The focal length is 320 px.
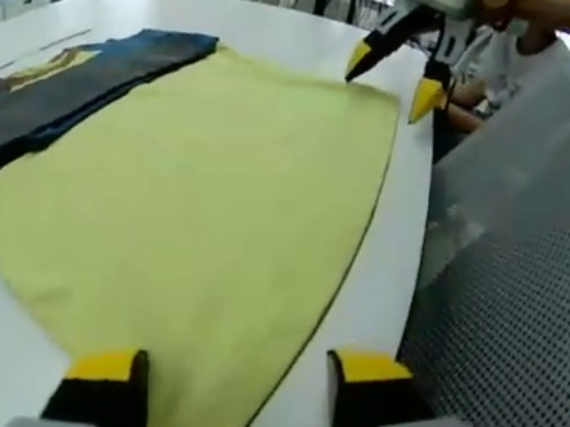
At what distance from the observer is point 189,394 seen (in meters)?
0.110

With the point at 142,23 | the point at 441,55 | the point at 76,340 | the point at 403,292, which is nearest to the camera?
the point at 76,340

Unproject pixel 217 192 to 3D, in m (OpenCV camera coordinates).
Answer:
(-0.041, -0.013, 0.194)

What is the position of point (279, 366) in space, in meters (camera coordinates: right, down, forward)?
(-0.001, 0.066, 0.127)

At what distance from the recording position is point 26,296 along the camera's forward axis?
4.62 inches

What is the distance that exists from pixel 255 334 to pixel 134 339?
0.176ft

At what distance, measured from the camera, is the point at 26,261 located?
13.0 centimetres

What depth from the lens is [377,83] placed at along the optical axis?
1.294 ft

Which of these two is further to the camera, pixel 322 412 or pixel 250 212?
pixel 250 212

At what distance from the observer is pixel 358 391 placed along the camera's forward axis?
0.292 feet

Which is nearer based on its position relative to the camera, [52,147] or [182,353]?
[182,353]

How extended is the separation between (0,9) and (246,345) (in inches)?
101.76

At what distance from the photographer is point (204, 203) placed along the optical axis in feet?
0.608

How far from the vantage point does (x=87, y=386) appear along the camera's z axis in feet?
0.241

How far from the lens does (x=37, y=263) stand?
131mm

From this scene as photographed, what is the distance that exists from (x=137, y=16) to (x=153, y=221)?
59.1 centimetres

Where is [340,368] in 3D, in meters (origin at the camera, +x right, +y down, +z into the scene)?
(0.022, 0.055, 0.106)

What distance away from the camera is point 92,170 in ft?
0.615

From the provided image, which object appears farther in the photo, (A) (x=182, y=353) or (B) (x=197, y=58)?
(B) (x=197, y=58)

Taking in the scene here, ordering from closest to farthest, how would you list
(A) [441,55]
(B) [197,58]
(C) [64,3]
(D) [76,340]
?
1. (D) [76,340]
2. (A) [441,55]
3. (B) [197,58]
4. (C) [64,3]

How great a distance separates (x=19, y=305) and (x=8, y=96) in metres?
0.272

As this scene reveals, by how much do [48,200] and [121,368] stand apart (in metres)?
0.134

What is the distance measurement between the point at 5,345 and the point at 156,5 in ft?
2.550
